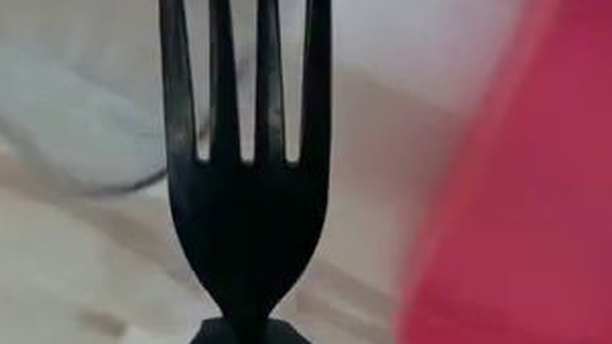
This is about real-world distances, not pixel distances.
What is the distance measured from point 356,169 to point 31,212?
0.138 meters

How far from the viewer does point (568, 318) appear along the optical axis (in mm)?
273

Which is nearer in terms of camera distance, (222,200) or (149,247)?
(222,200)

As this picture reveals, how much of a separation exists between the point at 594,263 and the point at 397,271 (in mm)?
74

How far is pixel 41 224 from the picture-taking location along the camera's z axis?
0.893ft

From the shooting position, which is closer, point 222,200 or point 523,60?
point 222,200

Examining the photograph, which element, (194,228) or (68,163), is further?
(68,163)

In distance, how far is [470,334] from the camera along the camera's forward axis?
0.896 feet

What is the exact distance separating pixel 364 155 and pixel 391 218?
0.089 feet

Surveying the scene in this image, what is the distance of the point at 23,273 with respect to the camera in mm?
273

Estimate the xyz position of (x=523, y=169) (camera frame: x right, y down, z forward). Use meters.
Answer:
(0.081, 0.000, 0.271)

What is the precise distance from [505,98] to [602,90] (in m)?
0.035

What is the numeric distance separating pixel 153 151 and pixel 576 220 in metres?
0.167

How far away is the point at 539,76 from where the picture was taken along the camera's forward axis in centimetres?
27.0

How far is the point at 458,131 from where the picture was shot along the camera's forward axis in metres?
0.271

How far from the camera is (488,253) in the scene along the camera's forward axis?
0.272 meters

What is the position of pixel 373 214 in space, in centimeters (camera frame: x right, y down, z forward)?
(2.6, 1.8, 27.2)

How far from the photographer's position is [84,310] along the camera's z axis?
27.3 centimetres

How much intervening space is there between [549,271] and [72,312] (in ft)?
0.643

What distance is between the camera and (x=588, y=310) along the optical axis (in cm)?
27.3

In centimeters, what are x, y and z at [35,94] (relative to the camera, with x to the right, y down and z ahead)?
(-11.4, -3.3, 27.0)
